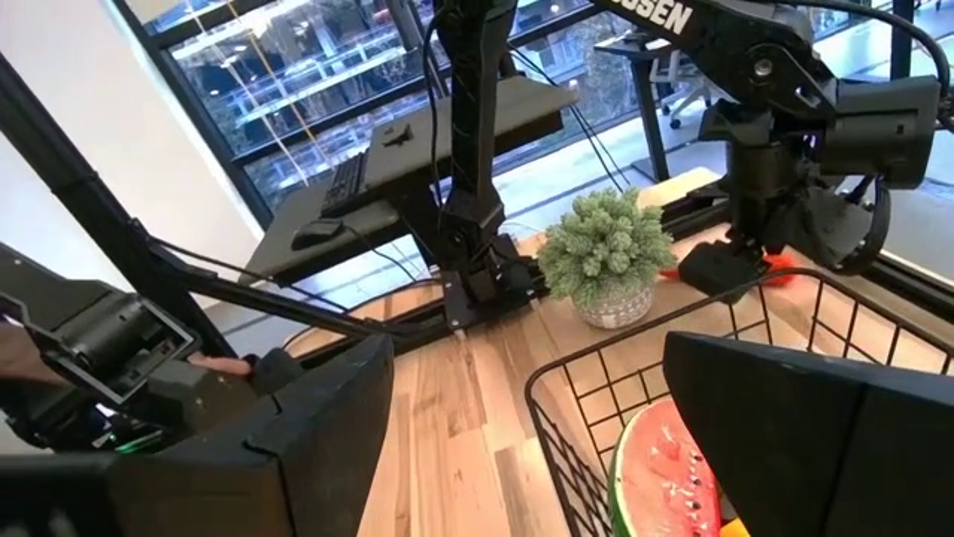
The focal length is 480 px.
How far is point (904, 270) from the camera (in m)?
0.444
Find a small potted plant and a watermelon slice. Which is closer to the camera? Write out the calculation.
Small potted plant: at (604, 252), depth ~ 47.8 cm
Watermelon slice: at (664, 491), depth ~ 29.4 cm
Compare the depths: 29.4 < 47.8
Closer: watermelon slice
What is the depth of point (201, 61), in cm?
313.5
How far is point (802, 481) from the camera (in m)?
0.066
